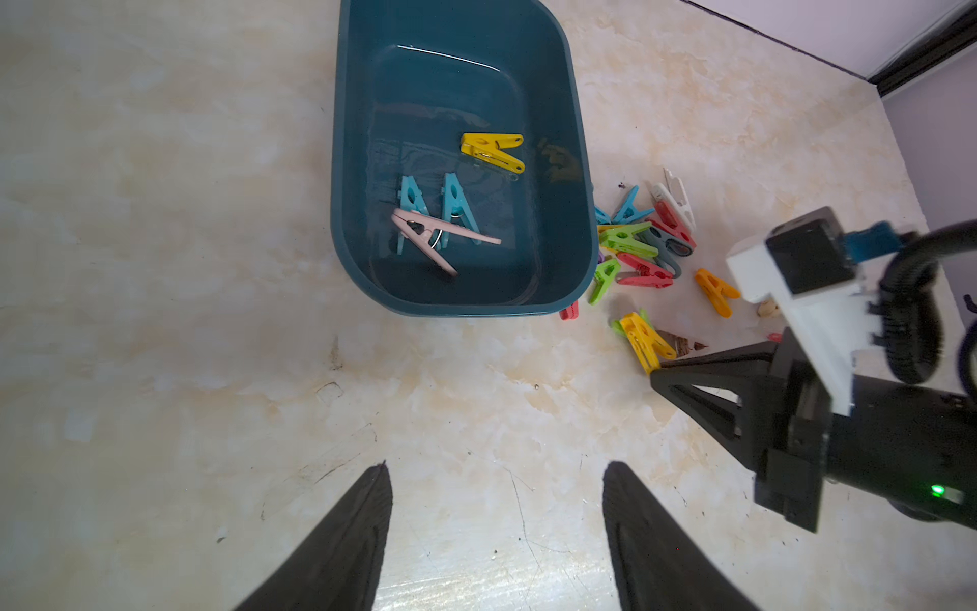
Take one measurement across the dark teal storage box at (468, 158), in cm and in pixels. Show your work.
Real size ~ 16.4 cm
Opposite edges: (332, 158), (587, 158)
Size in the image = 587 - 332 = 255 px
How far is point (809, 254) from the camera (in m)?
0.17
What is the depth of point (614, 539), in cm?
8.8
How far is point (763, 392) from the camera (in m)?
0.19
